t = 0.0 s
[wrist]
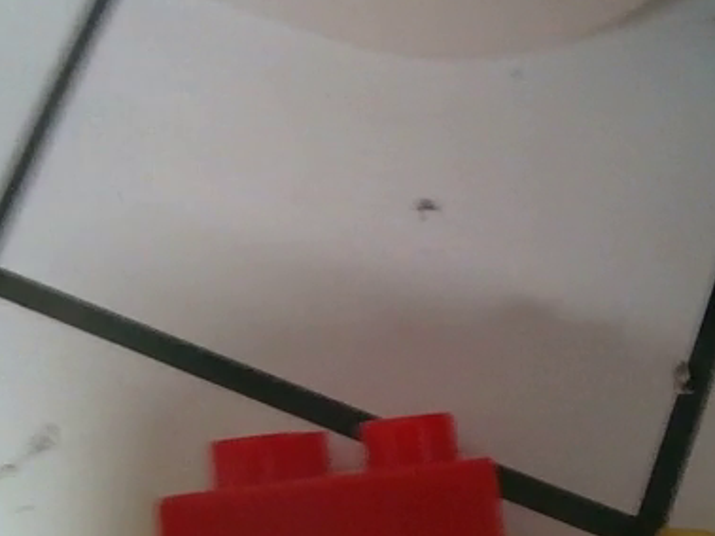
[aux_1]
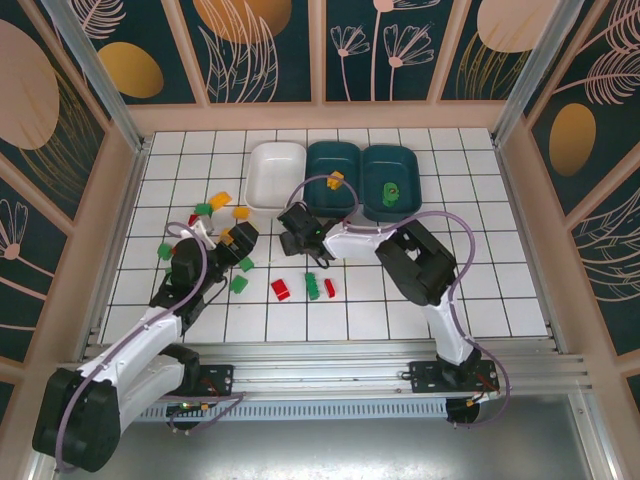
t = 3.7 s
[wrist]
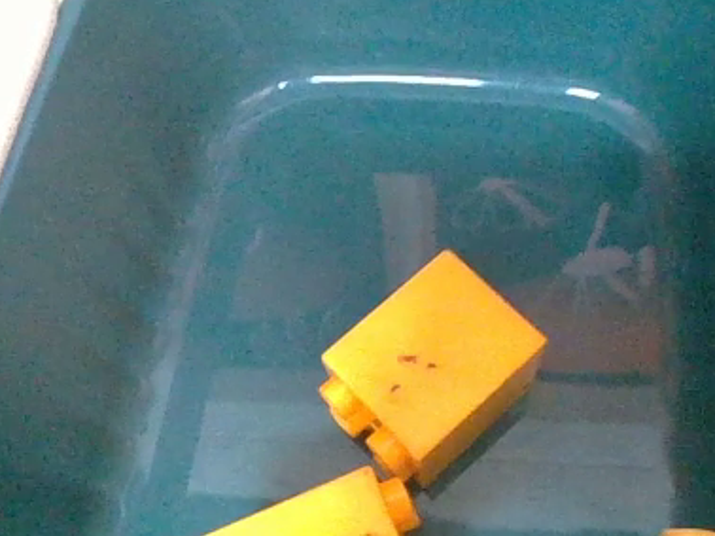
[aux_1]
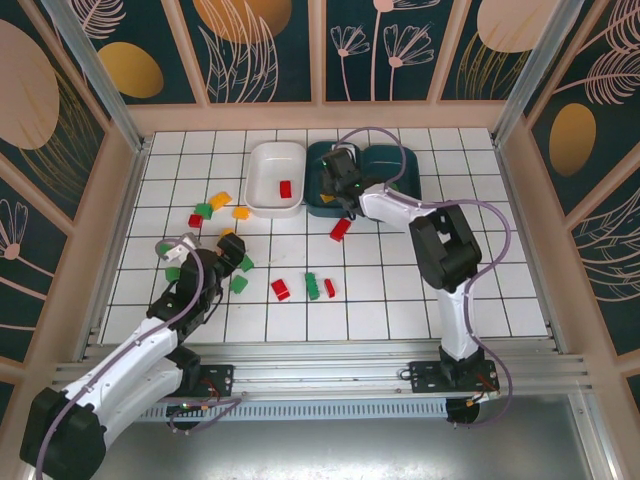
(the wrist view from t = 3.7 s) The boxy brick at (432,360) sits 15.9 cm from the camera.
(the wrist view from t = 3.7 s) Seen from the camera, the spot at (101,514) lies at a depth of 18.2 cm.
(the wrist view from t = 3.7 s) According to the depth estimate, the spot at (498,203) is 20.9 cm from the camera.
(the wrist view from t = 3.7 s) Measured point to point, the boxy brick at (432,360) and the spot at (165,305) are 8.2 cm apart.
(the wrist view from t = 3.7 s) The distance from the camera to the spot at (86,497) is 18.0 cm.
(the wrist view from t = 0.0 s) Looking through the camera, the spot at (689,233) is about 9.8 cm away.
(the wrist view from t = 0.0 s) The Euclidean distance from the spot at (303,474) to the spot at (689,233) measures 6.2 cm.
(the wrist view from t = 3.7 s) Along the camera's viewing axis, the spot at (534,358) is 16.5 cm out.
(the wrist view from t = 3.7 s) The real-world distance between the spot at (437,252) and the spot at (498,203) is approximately 2.3 cm.
